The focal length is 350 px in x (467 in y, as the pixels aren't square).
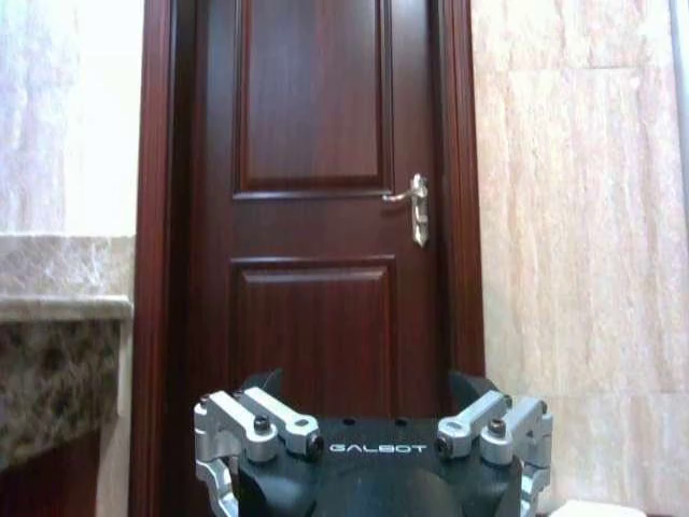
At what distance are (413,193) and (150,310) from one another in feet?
2.266

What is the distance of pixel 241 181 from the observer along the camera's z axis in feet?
3.147

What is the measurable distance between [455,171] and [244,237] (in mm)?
564

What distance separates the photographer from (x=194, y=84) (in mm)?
970

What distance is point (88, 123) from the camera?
890mm

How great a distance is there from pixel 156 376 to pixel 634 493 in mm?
1106

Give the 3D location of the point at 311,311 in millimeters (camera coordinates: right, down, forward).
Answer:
(-104, 99, 931)

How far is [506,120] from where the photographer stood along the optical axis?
2.825 feet

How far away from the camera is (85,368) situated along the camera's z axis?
0.703 m

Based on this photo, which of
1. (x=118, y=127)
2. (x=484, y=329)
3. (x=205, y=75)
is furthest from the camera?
(x=205, y=75)

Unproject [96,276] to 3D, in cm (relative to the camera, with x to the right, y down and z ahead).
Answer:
(-61.0, 2.5, 82.6)

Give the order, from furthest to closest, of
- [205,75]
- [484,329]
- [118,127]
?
[205,75] → [118,127] → [484,329]

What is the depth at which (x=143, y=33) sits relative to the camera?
0.869m

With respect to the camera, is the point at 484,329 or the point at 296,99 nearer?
the point at 484,329

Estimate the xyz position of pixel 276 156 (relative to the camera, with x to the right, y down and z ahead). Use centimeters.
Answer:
(-20.7, -22.0, 96.5)

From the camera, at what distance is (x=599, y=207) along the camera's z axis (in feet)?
2.751

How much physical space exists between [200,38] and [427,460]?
1115mm

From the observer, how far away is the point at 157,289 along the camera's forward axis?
818mm

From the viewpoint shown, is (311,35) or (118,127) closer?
(118,127)

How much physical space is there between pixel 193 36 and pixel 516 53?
870mm

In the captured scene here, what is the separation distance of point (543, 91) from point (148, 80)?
98.5 cm

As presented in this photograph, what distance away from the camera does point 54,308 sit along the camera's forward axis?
59.9 cm
